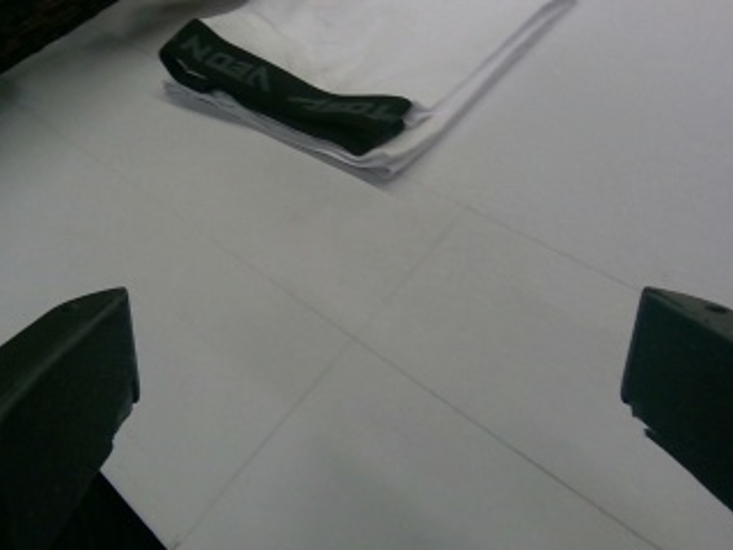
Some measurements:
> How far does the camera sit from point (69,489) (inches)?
2.6 inches.
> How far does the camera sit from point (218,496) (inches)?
7.4 inches.
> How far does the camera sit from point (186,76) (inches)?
12.1 inches.
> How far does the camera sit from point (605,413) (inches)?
7.7 inches.
